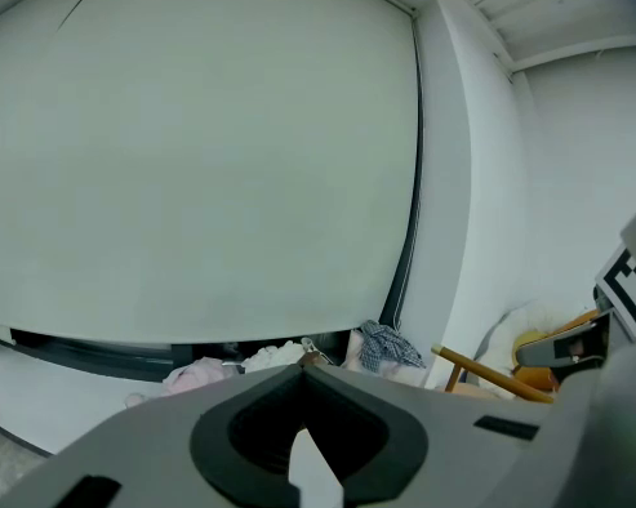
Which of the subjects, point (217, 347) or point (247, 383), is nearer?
point (247, 383)

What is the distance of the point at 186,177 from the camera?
446 mm

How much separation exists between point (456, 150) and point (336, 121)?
0.487m

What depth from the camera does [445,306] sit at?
0.655m

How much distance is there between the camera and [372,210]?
0.742 m

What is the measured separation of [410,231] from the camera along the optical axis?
0.836 metres

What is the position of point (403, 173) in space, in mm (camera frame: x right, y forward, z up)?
(368, 790, 350)

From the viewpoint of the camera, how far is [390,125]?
725 mm

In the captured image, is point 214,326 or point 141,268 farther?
point 214,326

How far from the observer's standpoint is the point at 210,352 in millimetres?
665

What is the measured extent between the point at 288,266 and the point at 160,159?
49.4 cm

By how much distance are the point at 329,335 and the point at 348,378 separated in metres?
0.969

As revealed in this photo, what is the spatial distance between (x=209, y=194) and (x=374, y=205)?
0.579m

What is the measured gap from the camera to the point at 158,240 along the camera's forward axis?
1.414ft

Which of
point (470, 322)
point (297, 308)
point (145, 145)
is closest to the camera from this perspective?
point (145, 145)

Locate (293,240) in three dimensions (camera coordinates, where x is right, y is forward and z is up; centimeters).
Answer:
(-7.8, 61.5, 4.4)

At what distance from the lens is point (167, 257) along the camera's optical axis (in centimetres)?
44.7

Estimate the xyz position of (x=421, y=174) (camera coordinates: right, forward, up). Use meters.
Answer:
(0.472, 0.821, 0.366)

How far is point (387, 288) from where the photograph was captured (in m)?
0.862

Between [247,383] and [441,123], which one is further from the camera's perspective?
[441,123]

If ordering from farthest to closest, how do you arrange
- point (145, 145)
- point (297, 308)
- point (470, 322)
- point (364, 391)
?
point (470, 322), point (297, 308), point (145, 145), point (364, 391)

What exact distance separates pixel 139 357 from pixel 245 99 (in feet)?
3.401

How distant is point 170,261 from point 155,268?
5.2cm
